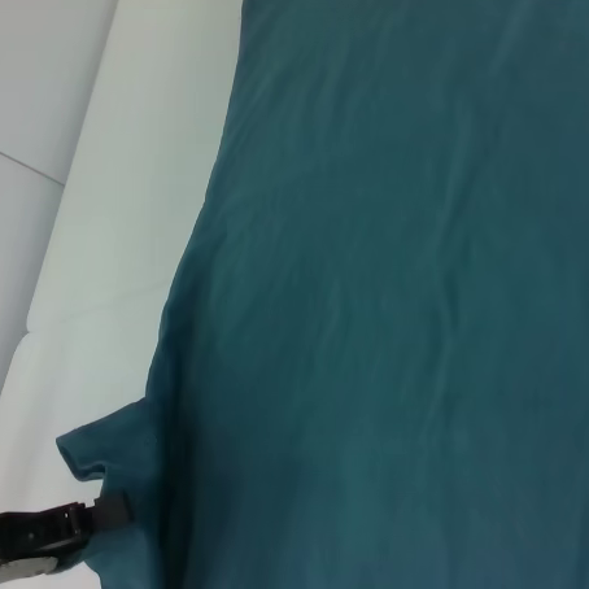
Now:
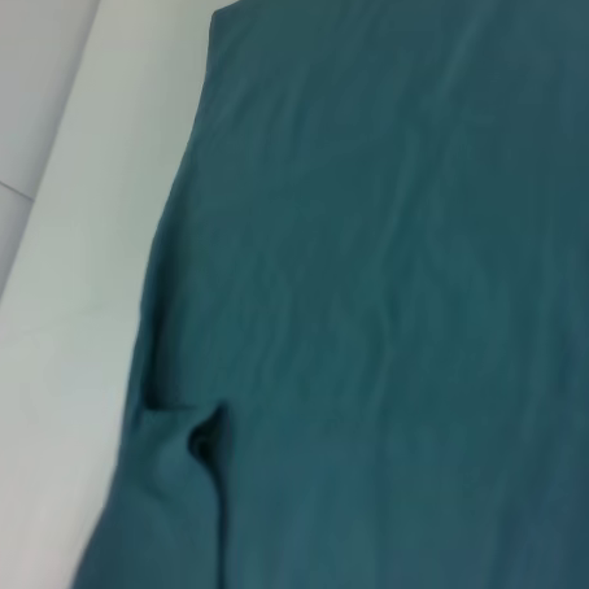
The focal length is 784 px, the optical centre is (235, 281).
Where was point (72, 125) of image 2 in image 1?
[100, 107]
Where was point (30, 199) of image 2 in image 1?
[61, 184]
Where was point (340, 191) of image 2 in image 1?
[387, 176]
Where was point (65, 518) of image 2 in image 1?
hidden
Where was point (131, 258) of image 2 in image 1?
[168, 246]
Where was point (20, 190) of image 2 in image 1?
[50, 175]
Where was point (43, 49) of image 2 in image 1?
[69, 31]
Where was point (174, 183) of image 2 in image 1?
[210, 168]
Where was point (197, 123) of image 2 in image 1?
[232, 106]
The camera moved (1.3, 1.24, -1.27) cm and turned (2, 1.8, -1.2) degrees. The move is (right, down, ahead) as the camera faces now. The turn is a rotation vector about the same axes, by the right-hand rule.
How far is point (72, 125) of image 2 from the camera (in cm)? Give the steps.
Match in image 1: (100, 107)
Lens distortion: small
With the camera's turn undone = (100, 107) rotated by (-2, -1.8, 1.2) degrees = (79, 132)
Parallax in x = 79 − 72 = 7 px, too small to triangulate
Estimated depth ≈ 101.4 cm
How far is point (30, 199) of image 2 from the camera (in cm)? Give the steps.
Match in image 1: (61, 184)
Lens distortion: small
With the camera's turn undone = (61, 184) rotated by (-2, -1.8, 1.2) degrees = (37, 207)
Parallax in y = 207 − 199 = 8 px, too small to triangulate
Estimated depth ≈ 101.7 cm
